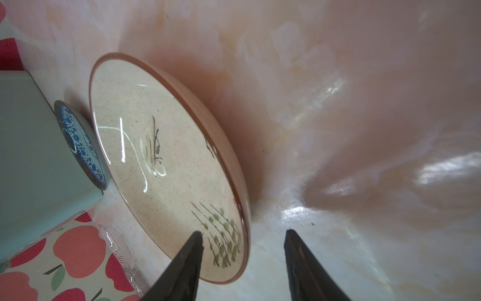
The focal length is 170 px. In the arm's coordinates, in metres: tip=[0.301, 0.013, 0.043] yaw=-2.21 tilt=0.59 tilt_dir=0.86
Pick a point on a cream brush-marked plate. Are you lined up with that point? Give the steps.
Cream brush-marked plate: at (172, 163)
Spot straight below the gripper: (241, 239)
Offset right in the image ≈ -0.094 m
Offset up in the image ≈ 0.004 m
Image right, in the arm's axes = (cos(yaw), sin(yaw)) = (cos(-2.21), sin(-2.21)) = (-0.597, -0.803)
Image up, in the arm's axes = (-sin(yaw), cos(yaw)) = (0.803, -0.597)
Move = offset right × image right + offset up × image up = -0.094 × (-0.597, -0.803) + 0.004 × (0.803, -0.597) = (0.059, 0.073) m
New position = tip + move = (0.301, 0.013) + (0.059, 0.073) = (0.360, 0.086) m
Distance to move = √(0.059² + 0.073²) = 0.094 m
Lined up (within 0.02 m)? 0.094 ≥ 0.02, so no
